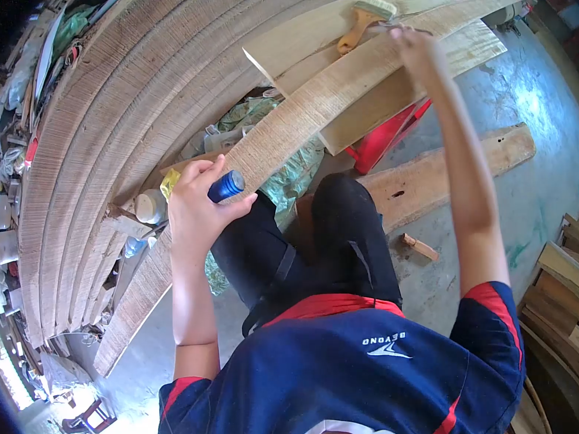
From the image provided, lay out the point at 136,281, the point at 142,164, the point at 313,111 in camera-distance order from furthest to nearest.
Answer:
the point at 142,164, the point at 136,281, the point at 313,111

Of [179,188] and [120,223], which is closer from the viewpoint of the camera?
[179,188]

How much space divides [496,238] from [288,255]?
42.7cm

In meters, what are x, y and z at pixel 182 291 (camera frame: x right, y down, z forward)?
(-0.153, 0.103, 0.284)

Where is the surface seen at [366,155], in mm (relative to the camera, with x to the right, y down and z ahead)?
(222, -180, 617)

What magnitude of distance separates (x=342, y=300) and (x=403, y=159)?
63.1 centimetres

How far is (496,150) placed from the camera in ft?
2.16

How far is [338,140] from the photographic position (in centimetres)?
31.3

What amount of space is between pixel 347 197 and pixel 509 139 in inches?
36.59

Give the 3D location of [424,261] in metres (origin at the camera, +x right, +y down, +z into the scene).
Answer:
(0.516, 0.168, 0.750)

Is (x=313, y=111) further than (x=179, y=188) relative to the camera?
Yes

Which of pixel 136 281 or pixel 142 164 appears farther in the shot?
pixel 142 164

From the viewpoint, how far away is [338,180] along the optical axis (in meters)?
0.63

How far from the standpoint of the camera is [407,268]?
76.4 centimetres

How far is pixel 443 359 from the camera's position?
0.15m

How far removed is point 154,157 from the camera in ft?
2.21

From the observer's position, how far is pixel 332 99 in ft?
0.95

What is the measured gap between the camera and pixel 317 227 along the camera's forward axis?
0.63 m

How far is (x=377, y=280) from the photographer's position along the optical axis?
455 mm

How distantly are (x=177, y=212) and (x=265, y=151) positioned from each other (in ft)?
0.47

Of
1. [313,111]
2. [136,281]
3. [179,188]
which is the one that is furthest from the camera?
[136,281]

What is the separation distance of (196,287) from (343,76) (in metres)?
0.37

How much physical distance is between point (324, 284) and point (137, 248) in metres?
0.88
